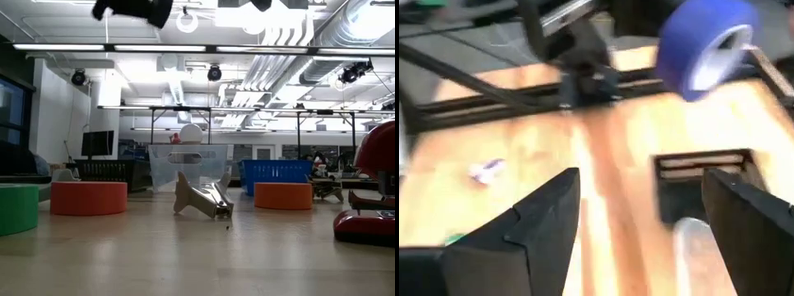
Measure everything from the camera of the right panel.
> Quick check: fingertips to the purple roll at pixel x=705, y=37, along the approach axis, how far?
6.2 cm
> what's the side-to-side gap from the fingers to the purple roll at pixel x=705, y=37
right by 3.3 cm
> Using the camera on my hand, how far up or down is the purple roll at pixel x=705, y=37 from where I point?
up by 4.3 cm
